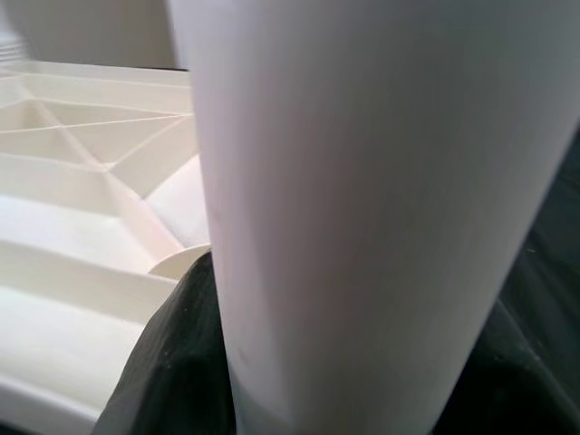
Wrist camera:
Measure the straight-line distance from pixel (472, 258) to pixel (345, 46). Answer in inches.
1.5 in
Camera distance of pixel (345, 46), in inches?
1.7 in
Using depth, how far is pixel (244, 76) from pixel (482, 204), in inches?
1.5 in
